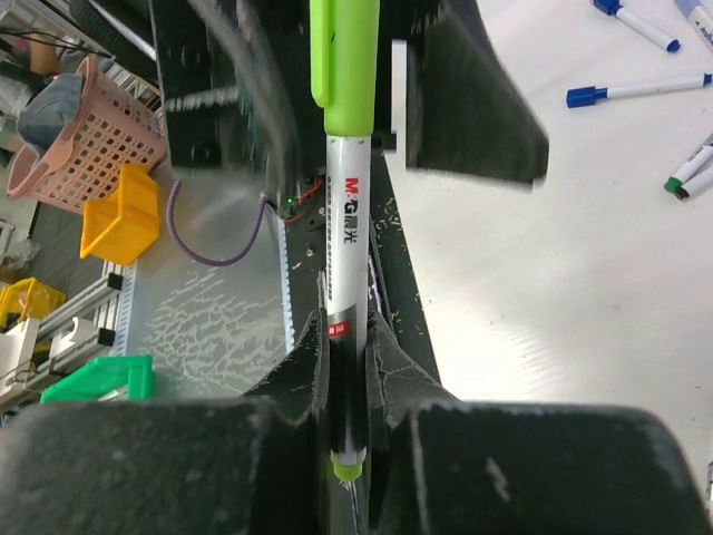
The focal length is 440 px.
need distance the point at (707,237) to the point at (93,240)
A: 42.1 centimeters
B: 83.2 centimeters
B

I need to know which is nearer the camera, the point at (93,240) or the point at (707,237).
A: the point at (93,240)
B: the point at (707,237)
B

Say the depth of the point at (191,353).
A: 111.4 centimeters
B: 16.3 centimeters
C: 58.7 centimeters
D: 30.9 centimeters
C

What's the depth of the point at (264,232) in this frame?
A: 59.2 centimeters
B: 86.7 centimeters
C: 127.2 centimeters
A

Distance of the point at (28,498) from the lens?
A: 3.1 centimeters
B: 5.4 centimeters
C: 1.7 centimeters
D: 1.0 centimeters
A

What's the camera's distance to the point at (455,330)?
A: 25.1 centimeters
B: 38.9 centimeters
B

Quick check: how far is the point at (191,353) from the point at (264,232)?
A: 19.2 centimeters
B: 30.9 centimeters
A

What distance is the point at (529,330) from the camera at?
A: 35.1 centimeters
B: 16.3 centimeters
A

